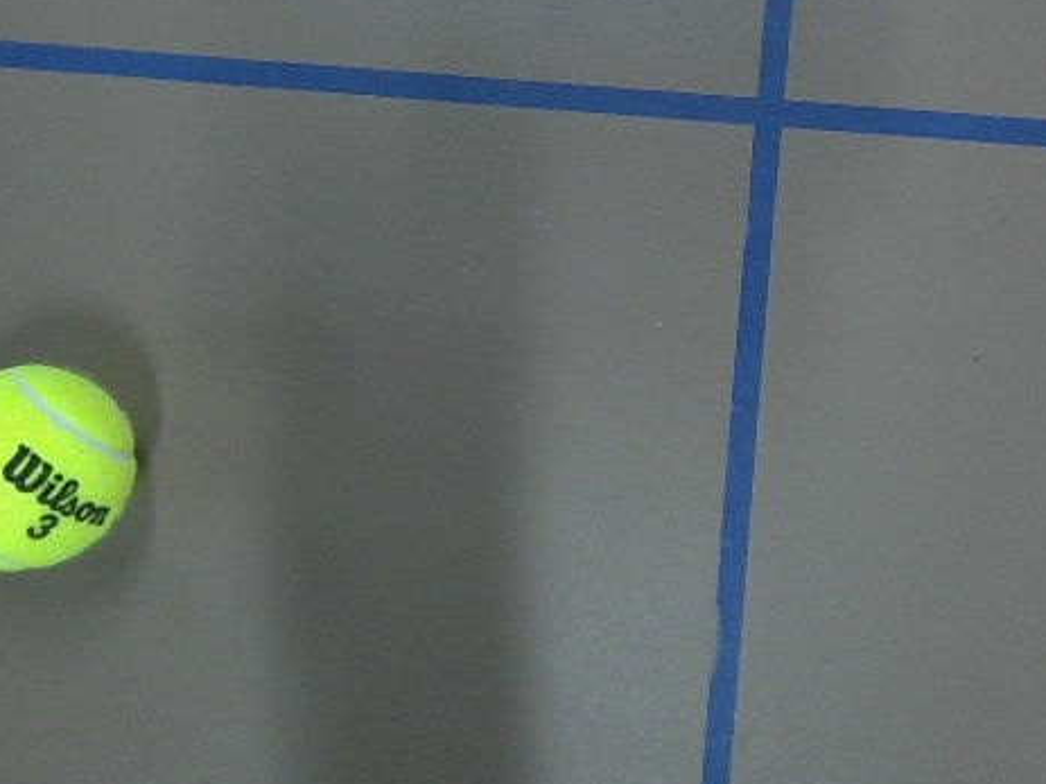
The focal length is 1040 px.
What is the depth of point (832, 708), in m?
0.379
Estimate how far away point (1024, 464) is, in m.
0.380
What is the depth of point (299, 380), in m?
0.389
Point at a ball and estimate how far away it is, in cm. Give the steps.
Pixel: (21, 462)
Edge pixels: (6, 368), (37, 564)
Apparent size = √((37 − 6)² + (564 − 368)²) = 198 px
Real size ≈ 6.5 cm
Depth = focal length × real size ÷ apparent size = 1040 × 6.5 ÷ 198 = 34.1 cm
